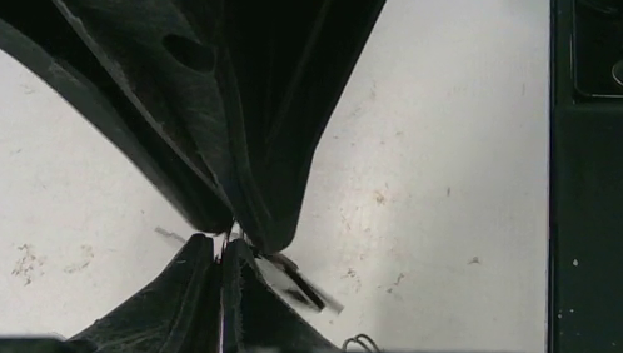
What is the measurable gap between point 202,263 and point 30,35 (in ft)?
0.186

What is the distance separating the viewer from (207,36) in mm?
78

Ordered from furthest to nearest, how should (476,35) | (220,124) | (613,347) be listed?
(476,35) → (613,347) → (220,124)

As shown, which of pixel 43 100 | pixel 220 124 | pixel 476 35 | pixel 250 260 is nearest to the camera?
pixel 220 124

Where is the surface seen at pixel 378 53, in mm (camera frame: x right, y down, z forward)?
(52, -98, 443)

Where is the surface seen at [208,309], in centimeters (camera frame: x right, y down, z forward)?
(-2.1, 2.7, 10.9)

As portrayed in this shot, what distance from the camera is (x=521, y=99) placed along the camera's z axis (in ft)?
1.283

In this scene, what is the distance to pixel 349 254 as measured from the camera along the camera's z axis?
344 millimetres

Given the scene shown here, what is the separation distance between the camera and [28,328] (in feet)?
1.155

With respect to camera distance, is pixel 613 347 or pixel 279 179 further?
pixel 613 347

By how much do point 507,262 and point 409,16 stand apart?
228mm

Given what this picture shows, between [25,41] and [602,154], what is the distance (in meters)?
0.345

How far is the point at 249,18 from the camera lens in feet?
0.324

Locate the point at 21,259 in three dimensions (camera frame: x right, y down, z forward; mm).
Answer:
(-222, 64, 388)

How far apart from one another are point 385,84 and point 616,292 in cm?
20.4

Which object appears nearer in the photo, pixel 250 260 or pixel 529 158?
pixel 250 260

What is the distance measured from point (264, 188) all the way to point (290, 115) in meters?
0.017

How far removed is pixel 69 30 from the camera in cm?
9.6

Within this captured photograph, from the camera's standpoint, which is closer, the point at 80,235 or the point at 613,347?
the point at 613,347

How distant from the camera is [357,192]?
0.370 metres

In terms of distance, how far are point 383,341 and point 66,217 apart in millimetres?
257

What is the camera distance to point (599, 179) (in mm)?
344

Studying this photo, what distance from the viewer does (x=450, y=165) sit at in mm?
370
